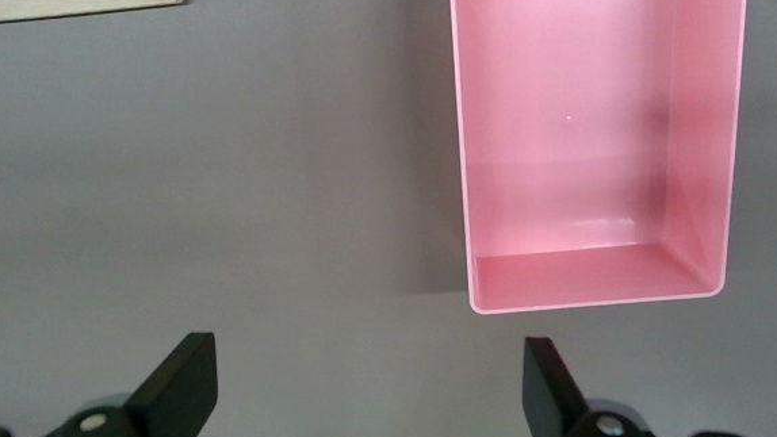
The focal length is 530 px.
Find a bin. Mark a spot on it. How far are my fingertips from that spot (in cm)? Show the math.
Where the fingertips would meet: pixel (375, 347), depth ≈ 16.4 cm
Bin: pixel (596, 283), depth ≈ 52.2 cm
Forward = object depth - fingertip depth = 52.2 - 16.4 = 35.8 cm
Right of the fingertips ≈ 19.8 cm
Down from the fingertips ≈ 6.7 cm
Distance = √(forward² + right² + down²) = √(35.8² + 19.8² + 6.7²) = 41.5 cm
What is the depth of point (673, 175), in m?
0.562
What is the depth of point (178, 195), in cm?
57.8
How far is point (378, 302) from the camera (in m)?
0.611
